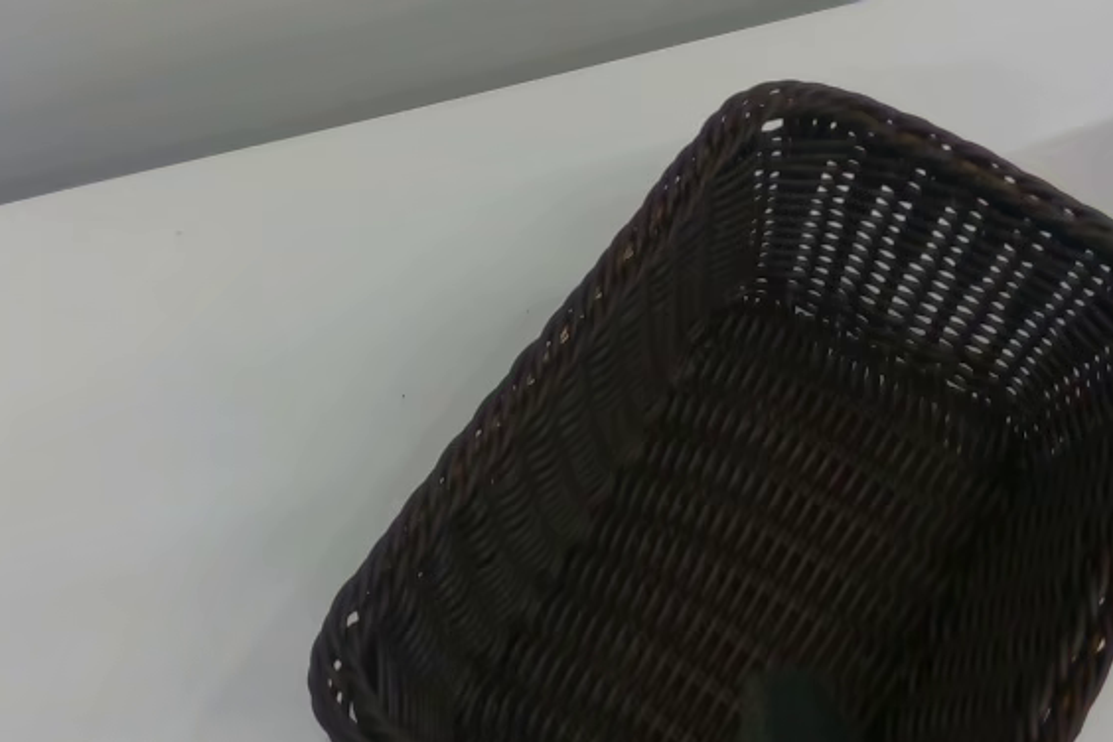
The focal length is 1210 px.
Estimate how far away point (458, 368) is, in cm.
57.4
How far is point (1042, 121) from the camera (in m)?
0.64
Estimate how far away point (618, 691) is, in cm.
46.7
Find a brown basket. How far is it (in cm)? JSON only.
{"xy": [823, 429], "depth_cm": 52.4}
